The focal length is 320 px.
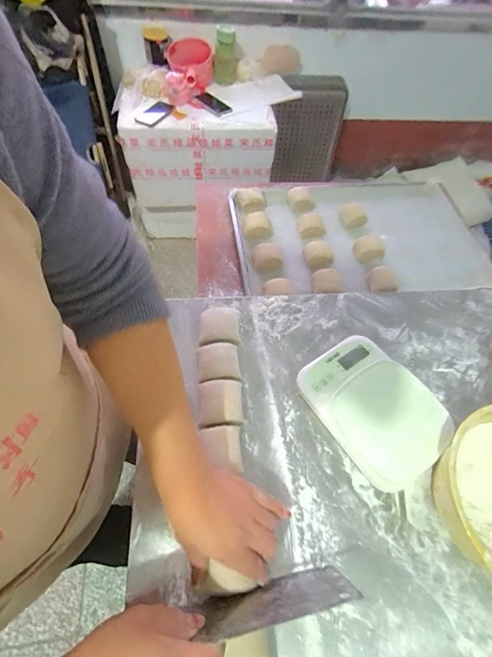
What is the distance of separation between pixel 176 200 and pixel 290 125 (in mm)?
707

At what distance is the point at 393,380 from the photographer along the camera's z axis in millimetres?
463

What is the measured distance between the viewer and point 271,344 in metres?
0.524

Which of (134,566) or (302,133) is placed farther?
(302,133)

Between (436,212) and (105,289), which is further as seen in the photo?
(436,212)

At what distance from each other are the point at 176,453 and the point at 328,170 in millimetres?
1981

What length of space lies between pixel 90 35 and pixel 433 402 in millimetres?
1628

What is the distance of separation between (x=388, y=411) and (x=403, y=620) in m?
0.229

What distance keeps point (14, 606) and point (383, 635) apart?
45.3cm

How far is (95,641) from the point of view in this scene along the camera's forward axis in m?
0.240

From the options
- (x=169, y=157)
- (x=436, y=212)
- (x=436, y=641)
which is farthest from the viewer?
(x=169, y=157)

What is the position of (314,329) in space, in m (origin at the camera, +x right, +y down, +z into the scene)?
(0.115, 0.002, 0.543)

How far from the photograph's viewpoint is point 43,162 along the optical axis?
0.614ft

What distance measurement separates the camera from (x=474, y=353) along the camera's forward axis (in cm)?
55.0

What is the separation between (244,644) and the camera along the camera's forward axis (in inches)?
12.38

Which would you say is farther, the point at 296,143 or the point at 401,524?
the point at 296,143

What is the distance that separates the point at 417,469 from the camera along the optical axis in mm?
429

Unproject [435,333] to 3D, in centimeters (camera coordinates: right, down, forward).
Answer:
(33.2, 0.8, 56.6)

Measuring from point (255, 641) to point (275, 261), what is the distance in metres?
0.618

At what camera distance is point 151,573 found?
14.35 inches

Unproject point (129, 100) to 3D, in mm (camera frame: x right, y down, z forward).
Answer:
(-457, -894, 1268)

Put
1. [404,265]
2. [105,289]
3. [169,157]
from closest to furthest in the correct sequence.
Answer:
[105,289] → [404,265] → [169,157]

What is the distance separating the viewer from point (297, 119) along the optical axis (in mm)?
1548
